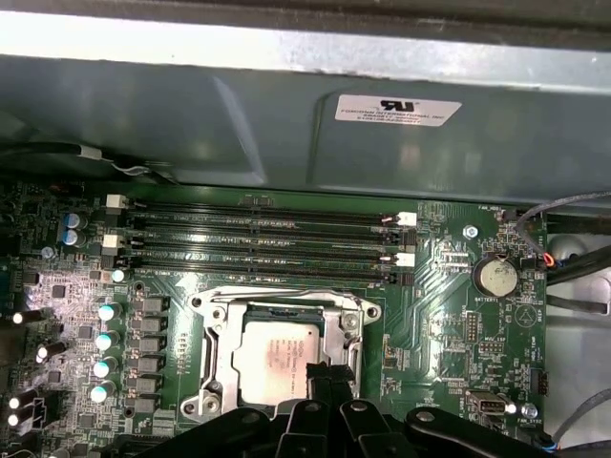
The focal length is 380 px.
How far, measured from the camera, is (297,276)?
0.201m

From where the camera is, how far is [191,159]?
17.1 centimetres

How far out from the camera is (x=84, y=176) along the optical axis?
0.659ft

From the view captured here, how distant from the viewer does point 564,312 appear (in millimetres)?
221

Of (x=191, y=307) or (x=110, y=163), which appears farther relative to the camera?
(x=191, y=307)

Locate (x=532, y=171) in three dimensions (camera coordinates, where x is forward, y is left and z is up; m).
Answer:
(0.147, -0.089, 0.025)

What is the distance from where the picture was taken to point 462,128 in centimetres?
10.7

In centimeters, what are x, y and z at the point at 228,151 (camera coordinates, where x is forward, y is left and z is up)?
(15.0, 3.1, 3.3)

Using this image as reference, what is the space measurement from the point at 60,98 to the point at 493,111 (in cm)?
12.2

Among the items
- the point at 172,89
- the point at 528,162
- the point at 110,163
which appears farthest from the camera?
the point at 110,163

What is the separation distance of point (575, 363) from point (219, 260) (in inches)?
8.40

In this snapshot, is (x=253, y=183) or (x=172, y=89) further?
(x=253, y=183)

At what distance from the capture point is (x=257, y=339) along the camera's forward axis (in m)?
0.194

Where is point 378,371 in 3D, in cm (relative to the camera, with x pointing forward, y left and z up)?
(20.2, -3.9, -7.4)

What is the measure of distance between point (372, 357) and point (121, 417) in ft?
0.449

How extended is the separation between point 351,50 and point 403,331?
17.2 cm

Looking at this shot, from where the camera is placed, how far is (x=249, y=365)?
0.636 ft

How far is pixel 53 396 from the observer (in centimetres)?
19.5

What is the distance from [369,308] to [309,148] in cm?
10.5

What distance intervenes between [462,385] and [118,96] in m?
0.207

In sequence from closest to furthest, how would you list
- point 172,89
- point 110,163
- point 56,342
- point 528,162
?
point 172,89 → point 528,162 → point 110,163 → point 56,342

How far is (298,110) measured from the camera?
0.334 feet
